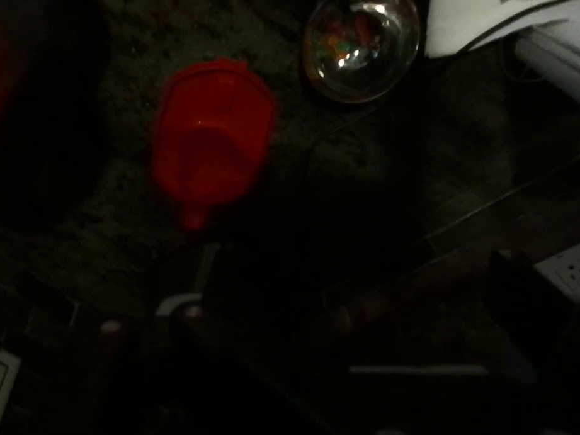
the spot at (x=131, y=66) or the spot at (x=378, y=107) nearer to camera spot at (x=131, y=66)
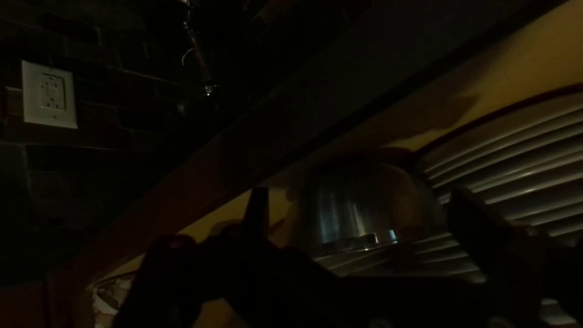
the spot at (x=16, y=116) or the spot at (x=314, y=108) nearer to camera spot at (x=314, y=108)
